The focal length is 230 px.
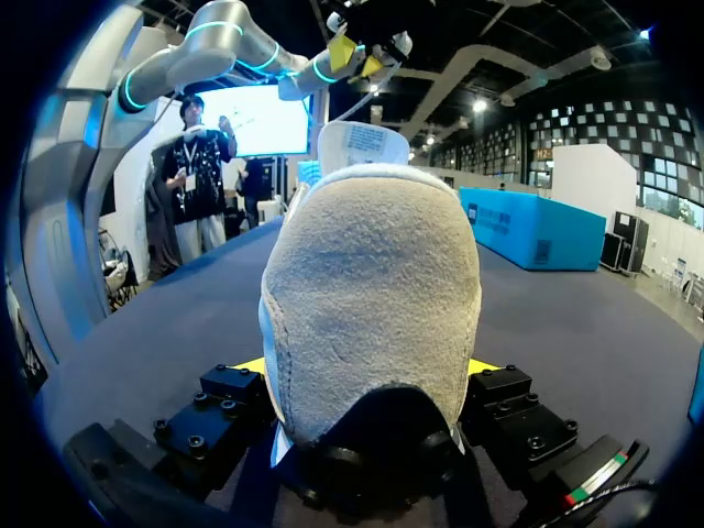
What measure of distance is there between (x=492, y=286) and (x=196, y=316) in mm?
372

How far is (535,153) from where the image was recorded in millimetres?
4436

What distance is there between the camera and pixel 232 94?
48.51 inches

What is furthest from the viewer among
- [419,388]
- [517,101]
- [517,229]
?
[517,101]

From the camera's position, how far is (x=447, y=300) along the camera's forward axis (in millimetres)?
60

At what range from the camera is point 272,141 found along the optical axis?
153.3 centimetres

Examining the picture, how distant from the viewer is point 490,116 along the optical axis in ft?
15.738

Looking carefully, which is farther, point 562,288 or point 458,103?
point 458,103

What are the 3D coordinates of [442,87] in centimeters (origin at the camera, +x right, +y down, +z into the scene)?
(191.6, -464.8, 429.0)

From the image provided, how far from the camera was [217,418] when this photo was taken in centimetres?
4.9

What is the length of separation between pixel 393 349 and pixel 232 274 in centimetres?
32.7

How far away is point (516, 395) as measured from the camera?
0.209ft

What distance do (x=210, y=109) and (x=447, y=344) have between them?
2.186m

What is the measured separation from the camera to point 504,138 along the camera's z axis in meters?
4.794

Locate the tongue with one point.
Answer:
(363, 136)

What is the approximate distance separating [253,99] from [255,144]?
0.421 meters

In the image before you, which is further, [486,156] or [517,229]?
[486,156]

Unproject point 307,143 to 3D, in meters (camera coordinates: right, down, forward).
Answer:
(-0.491, -1.042, 1.654)
